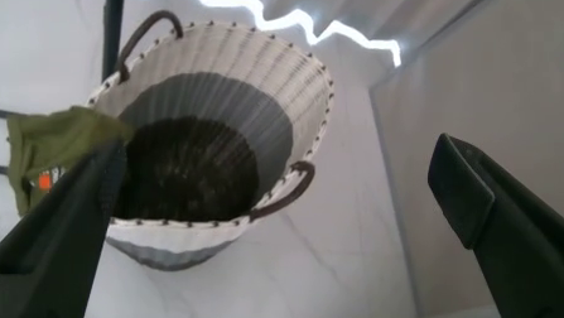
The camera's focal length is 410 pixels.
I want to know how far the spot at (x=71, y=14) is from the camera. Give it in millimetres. 1117 millimetres.
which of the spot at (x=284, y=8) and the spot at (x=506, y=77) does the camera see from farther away The spot at (x=284, y=8).
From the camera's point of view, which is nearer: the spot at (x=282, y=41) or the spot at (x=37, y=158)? The spot at (x=37, y=158).
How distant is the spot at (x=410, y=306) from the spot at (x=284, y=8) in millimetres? 1016 millimetres.
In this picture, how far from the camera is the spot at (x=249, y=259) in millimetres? 1025 millimetres.
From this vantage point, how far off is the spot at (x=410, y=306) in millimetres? 1163 millimetres.
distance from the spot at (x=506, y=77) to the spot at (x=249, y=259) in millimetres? 795 millimetres.
